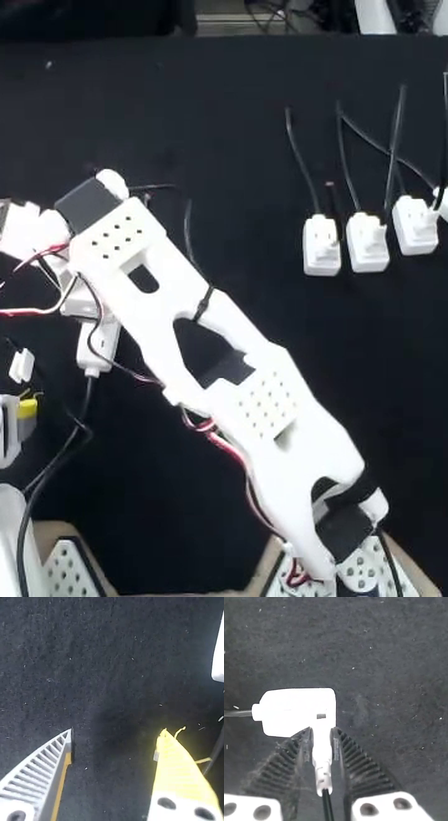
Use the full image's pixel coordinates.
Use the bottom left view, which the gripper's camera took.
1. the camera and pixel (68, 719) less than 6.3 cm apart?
nope
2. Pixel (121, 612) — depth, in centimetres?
14.0 cm
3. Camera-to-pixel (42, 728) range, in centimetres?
14.4 cm
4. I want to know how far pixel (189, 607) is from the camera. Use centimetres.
14.0 cm
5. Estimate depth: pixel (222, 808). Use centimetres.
14.3 cm
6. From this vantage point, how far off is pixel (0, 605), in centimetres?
14.2 cm
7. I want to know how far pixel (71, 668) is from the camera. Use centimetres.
14.2 cm
